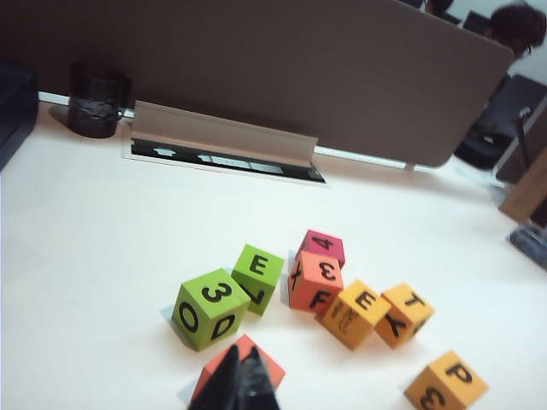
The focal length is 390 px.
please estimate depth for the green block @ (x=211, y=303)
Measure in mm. 363 mm
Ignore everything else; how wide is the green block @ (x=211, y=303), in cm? 6.8 cm
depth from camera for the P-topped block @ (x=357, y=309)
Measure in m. 0.427 m
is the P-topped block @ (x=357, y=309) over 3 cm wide Yes
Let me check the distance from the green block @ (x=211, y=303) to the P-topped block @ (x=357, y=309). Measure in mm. 164 mm
